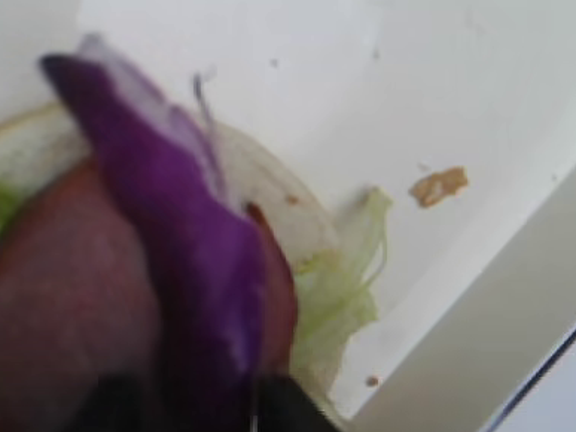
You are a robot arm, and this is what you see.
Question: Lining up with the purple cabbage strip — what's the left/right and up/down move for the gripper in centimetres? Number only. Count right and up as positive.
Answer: -0.7, 4.5

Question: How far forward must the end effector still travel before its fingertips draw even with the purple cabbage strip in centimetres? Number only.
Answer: 0.5

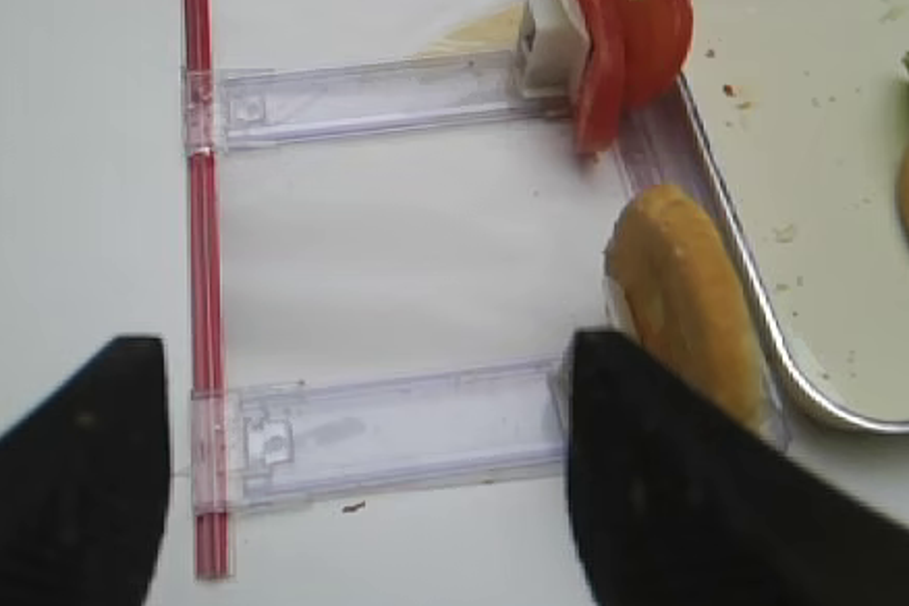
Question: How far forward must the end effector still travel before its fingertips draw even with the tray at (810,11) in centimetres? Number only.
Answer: 31.5

